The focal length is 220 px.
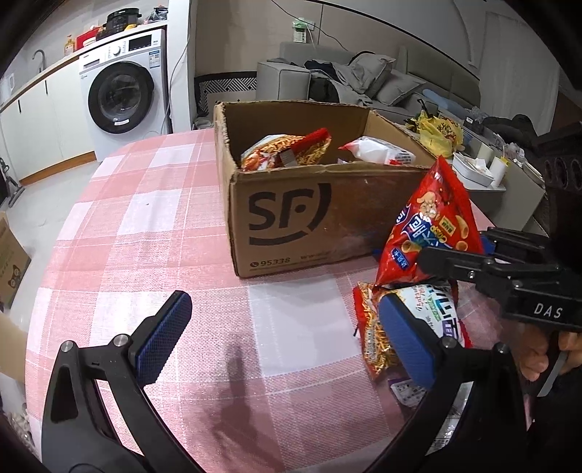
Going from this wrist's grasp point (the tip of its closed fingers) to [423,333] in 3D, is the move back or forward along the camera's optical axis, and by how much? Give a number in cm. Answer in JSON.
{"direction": "back", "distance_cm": 5.8}

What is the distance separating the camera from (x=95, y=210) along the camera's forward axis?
0.28m

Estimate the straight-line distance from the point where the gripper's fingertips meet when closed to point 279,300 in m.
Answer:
0.09

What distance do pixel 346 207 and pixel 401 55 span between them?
3238 millimetres

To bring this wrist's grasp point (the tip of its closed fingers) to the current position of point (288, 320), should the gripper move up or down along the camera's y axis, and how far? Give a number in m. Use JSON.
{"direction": "down", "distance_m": 0.053}

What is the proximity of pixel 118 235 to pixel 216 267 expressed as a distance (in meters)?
0.16

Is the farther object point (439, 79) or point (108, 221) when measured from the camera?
point (439, 79)

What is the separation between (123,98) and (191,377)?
84.83 inches

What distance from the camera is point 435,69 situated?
204.4cm

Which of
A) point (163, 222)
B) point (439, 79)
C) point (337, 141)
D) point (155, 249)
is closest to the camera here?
point (155, 249)

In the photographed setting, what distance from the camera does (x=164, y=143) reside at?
46.1 centimetres

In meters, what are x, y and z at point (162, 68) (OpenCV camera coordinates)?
(-1.008, -1.323, 1.296)

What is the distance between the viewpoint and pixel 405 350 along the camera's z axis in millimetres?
77

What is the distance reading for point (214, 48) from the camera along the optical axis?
1.78 m

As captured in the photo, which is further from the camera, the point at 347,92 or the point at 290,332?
the point at 347,92

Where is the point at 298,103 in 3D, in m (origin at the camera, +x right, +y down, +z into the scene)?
(0.021, -0.182, 0.292)

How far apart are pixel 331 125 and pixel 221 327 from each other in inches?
12.57

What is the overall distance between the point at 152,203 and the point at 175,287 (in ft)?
0.53

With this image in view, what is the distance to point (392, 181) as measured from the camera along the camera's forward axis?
0.566 feet

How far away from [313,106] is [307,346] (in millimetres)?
312

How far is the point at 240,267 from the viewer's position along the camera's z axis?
20.9 cm

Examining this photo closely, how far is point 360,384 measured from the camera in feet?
0.51

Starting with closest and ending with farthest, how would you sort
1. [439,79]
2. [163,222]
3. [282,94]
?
1. [163,222]
2. [282,94]
3. [439,79]

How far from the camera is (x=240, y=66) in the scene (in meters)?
1.98

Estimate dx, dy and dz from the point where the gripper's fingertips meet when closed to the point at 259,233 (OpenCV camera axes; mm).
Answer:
(-20, -31, 48)

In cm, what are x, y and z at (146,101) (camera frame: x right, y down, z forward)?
(-112.3, -103.2, 134.9)

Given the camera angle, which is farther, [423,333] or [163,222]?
[163,222]
